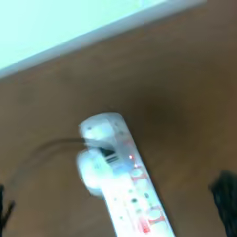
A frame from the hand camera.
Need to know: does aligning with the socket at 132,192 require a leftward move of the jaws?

No.

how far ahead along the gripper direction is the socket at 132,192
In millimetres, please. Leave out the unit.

141

